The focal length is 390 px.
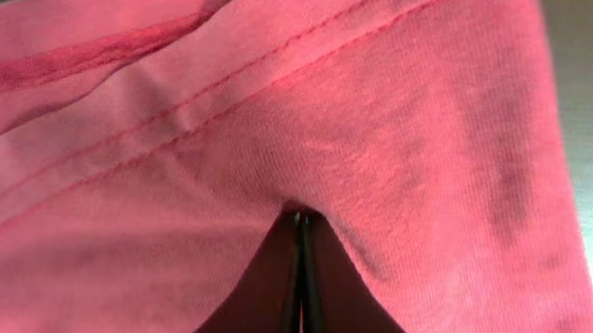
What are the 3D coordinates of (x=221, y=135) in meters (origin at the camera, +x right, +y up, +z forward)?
(-0.019, 0.008, 0.100)

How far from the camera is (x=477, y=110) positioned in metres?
0.093

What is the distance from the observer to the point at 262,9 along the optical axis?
0.092m

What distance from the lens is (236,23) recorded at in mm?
93

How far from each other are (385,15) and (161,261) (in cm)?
8.7

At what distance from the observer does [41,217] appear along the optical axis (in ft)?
0.371

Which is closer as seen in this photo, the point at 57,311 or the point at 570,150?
the point at 570,150

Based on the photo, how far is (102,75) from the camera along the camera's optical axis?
10.5cm

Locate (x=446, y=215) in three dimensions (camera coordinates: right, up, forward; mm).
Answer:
(38, -12, 98)

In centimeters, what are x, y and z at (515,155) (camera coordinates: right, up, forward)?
(5.2, 0.3, 9.3)

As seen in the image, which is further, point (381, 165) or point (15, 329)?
point (15, 329)

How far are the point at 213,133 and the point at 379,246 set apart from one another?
0.051 m

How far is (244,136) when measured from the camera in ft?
0.323

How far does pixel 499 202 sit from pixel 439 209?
0.58 inches

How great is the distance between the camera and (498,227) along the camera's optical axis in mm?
96

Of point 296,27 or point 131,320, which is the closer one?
point 296,27

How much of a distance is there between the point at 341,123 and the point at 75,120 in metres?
0.070

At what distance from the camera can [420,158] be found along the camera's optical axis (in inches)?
3.77

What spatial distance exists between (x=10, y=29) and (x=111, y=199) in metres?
0.051

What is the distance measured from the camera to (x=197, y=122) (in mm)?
101

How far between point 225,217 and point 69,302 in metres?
0.057
